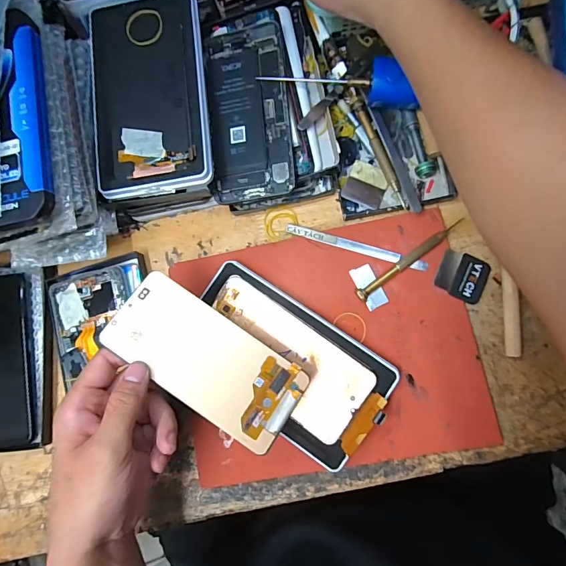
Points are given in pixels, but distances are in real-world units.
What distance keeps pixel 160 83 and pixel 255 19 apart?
10.6 cm

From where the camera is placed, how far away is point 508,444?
323 mm

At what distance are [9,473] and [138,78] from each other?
38.8 cm

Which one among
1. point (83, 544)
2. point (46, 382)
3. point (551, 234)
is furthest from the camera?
point (46, 382)

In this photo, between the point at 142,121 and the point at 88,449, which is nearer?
the point at 88,449

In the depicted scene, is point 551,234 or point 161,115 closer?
point 551,234

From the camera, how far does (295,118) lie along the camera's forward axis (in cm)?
34.7

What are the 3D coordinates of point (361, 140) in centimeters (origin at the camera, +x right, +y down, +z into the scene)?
(7.3, -13.2, 36.6)

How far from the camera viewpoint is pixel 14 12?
0.28 metres

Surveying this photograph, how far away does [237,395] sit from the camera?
0.30 metres

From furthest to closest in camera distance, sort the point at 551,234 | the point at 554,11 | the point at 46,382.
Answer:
the point at 46,382
the point at 554,11
the point at 551,234

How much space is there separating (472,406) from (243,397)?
18.8cm

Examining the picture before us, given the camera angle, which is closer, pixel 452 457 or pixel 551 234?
pixel 551 234

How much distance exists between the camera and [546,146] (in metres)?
0.20

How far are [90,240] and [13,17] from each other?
0.17 meters

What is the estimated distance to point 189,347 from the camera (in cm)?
30.3

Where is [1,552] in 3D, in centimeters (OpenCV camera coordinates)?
(-26.7, 25.5, 36.7)

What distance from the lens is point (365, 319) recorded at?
34.7 centimetres

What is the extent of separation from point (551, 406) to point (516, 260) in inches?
6.82

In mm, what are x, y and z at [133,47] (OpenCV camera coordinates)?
(-133, -210, 348)

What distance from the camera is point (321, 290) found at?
1.168 ft

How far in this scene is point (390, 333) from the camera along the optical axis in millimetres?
343

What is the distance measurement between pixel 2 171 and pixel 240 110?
0.637 ft
